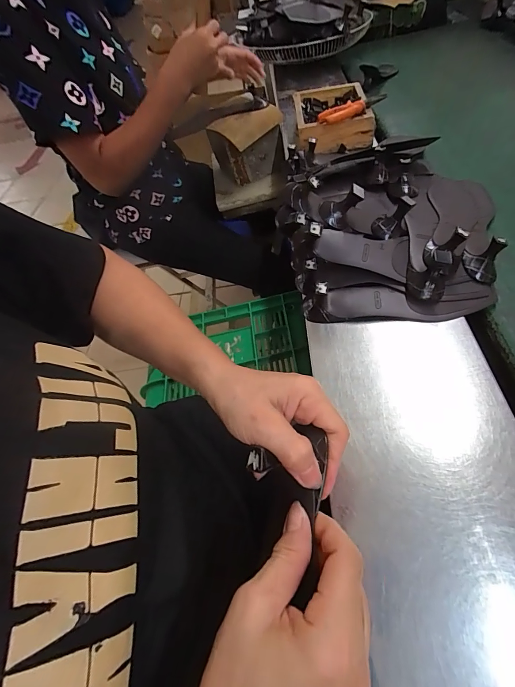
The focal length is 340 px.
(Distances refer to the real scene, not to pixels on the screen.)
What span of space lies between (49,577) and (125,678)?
66 mm

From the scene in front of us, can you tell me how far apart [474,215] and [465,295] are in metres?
0.15

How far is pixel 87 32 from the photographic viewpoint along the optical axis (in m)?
0.66

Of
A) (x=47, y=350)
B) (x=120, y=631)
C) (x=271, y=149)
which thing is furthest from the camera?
(x=271, y=149)

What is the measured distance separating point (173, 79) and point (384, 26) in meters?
1.17

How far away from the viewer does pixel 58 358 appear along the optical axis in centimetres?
23.5

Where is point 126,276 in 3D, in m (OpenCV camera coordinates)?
(-0.130, -0.076, 0.368)

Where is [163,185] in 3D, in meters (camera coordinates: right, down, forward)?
(-0.224, -0.414, 0.857)

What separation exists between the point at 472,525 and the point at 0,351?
37.0 centimetres

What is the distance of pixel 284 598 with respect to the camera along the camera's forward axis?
0.20 meters

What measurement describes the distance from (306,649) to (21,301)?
0.885 ft

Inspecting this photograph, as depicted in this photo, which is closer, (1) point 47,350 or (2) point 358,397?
(1) point 47,350

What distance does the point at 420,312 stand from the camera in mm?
395

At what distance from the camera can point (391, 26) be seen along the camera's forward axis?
117.9cm

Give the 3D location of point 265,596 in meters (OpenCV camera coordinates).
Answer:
(0.009, 0.133, 0.197)

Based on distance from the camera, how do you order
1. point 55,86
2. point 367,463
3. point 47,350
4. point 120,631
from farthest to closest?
1. point 55,86
2. point 367,463
3. point 47,350
4. point 120,631

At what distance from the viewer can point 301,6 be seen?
873 mm

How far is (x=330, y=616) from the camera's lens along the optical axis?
0.580 ft

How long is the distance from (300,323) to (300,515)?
1.767ft

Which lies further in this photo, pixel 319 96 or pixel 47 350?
pixel 319 96

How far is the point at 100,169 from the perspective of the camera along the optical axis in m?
0.68

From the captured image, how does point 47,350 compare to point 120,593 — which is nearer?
point 120,593

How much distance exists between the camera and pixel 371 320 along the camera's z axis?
0.41 metres
